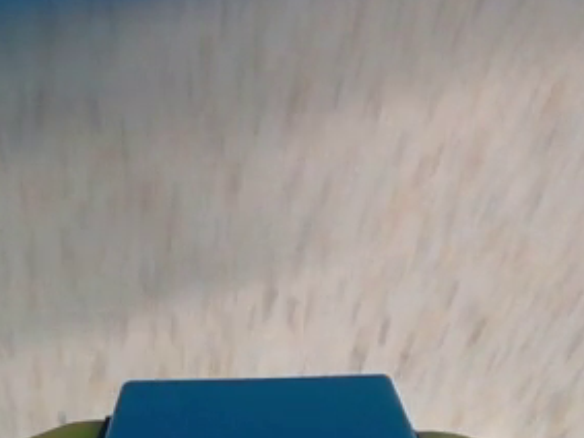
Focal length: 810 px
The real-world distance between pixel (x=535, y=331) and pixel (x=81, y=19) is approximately 137 millimeters.
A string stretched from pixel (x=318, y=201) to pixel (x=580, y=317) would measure 76 millimeters.
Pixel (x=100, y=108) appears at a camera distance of 186 millimeters.
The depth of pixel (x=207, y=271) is 193 millimeters.
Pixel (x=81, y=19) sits 185 millimeters from the camera.
